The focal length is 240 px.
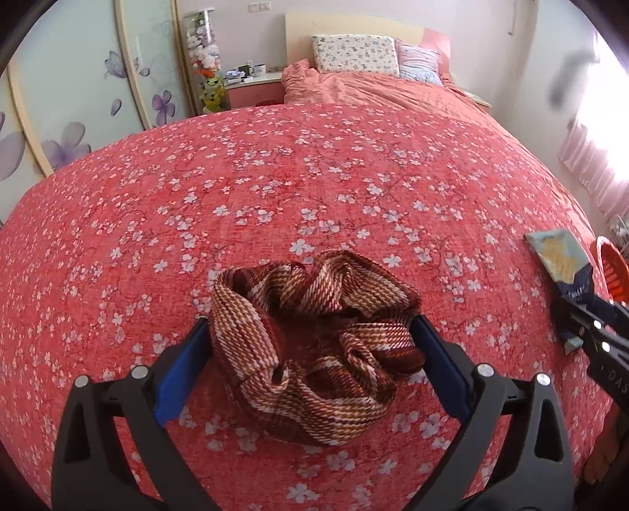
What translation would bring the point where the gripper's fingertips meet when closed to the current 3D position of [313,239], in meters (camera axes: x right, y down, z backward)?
(0.001, -0.045, -0.015)

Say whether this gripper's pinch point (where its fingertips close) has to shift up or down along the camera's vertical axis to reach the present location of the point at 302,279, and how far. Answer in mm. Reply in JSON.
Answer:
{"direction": "up", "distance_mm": 25}

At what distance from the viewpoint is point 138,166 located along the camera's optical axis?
8.38 inches

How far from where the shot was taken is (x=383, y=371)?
0.077 m

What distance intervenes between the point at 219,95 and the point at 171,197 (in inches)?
73.54

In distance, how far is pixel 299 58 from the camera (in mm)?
1366

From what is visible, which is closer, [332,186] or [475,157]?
[332,186]

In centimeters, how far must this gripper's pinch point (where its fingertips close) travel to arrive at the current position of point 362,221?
7.1

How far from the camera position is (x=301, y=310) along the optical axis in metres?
0.094

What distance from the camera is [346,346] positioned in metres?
0.081

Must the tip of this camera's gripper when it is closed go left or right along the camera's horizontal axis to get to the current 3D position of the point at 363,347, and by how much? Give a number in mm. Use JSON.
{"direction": "right", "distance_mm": 18}

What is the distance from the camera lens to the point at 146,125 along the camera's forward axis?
1.010 metres

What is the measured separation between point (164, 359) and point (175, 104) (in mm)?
1962

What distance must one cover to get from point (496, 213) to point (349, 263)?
6.54 inches

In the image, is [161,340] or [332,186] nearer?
[161,340]

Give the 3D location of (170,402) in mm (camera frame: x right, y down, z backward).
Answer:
(-49, 50, -61)

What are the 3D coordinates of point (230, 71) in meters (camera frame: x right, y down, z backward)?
(-0.624, -1.399, -1.346)

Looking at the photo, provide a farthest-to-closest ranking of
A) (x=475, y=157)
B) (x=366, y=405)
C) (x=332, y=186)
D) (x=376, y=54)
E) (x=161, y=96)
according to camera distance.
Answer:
(x=376, y=54) → (x=161, y=96) → (x=475, y=157) → (x=332, y=186) → (x=366, y=405)

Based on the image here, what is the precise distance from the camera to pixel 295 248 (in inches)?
5.58

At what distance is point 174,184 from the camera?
0.601 ft

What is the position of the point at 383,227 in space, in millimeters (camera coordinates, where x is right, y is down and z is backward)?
(46, -19, -152)

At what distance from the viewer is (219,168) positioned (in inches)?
7.65

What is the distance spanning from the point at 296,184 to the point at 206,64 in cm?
189.9

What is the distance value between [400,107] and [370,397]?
1259 millimetres

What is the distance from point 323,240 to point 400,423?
0.110 meters

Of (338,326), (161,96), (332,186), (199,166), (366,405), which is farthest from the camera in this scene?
(161,96)
